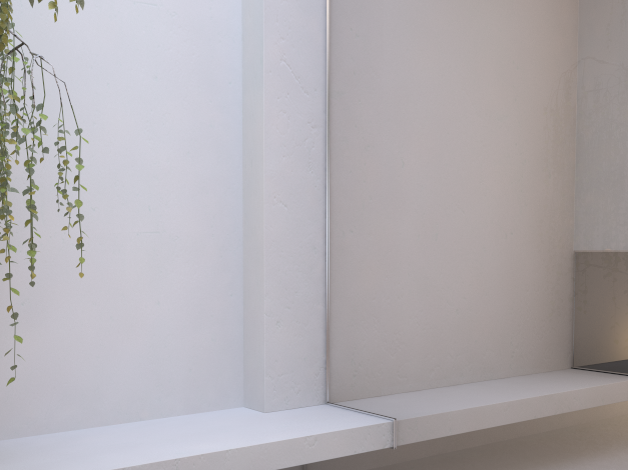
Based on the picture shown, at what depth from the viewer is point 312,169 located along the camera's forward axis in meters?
3.65

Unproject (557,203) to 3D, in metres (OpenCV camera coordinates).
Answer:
(0.74, -0.10, 2.53)

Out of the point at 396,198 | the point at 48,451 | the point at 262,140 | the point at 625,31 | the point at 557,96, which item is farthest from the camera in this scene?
the point at 262,140

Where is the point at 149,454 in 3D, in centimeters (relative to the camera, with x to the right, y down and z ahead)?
(-52, 72, 287)

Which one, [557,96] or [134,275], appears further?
[134,275]

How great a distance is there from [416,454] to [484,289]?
0.74m

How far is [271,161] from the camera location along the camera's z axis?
3.56 meters

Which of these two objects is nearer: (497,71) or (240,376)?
(497,71)

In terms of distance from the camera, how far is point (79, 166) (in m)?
2.73

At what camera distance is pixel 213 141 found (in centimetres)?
364

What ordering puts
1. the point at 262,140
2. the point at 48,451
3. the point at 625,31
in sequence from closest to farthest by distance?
the point at 625,31, the point at 48,451, the point at 262,140

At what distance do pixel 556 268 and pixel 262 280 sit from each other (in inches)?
54.6

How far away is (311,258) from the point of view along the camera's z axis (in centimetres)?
364

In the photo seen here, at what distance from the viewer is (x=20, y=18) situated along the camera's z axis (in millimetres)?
3288

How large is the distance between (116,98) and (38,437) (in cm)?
128

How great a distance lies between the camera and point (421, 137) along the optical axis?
3128mm

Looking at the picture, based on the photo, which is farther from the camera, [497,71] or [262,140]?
[262,140]

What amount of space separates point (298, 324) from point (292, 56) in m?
1.11

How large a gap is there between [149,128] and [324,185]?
718mm

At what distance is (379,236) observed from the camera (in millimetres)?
3347

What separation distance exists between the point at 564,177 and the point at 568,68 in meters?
0.33

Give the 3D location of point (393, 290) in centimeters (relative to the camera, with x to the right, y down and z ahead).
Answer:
(31, 21, 326)

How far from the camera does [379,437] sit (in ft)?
10.5
